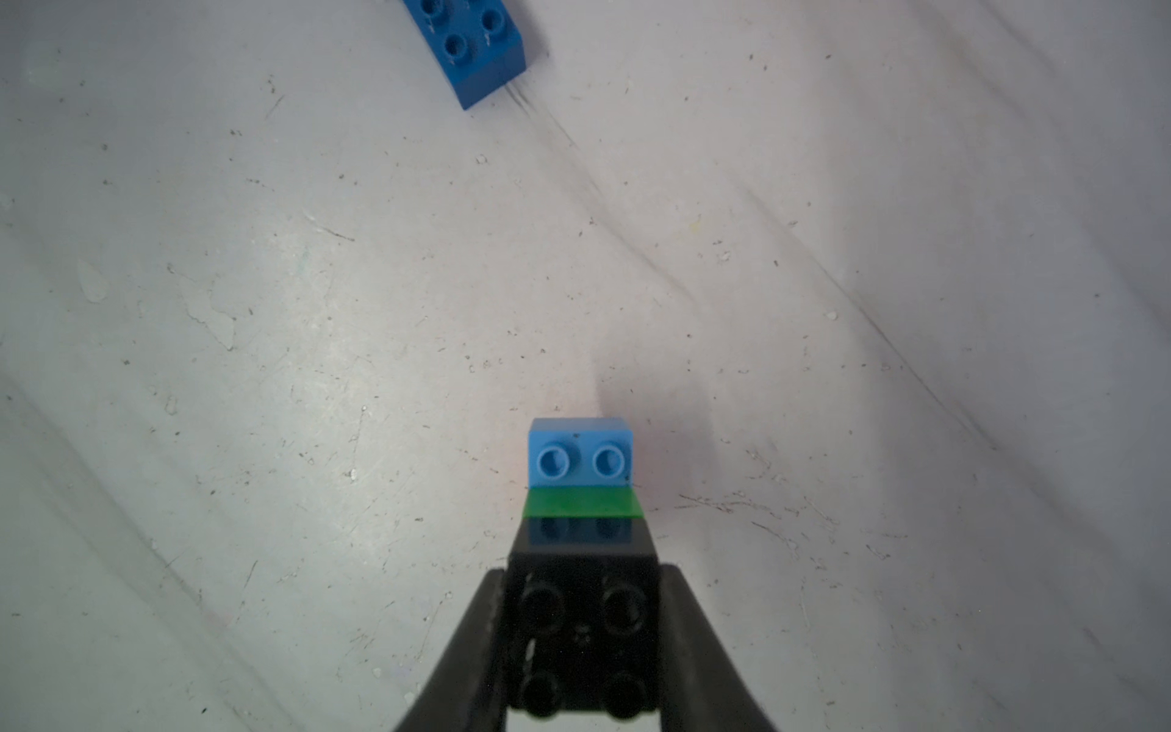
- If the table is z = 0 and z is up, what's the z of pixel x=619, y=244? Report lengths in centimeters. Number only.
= 0.0
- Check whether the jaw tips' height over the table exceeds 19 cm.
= no
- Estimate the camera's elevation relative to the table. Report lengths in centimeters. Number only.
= 18.0
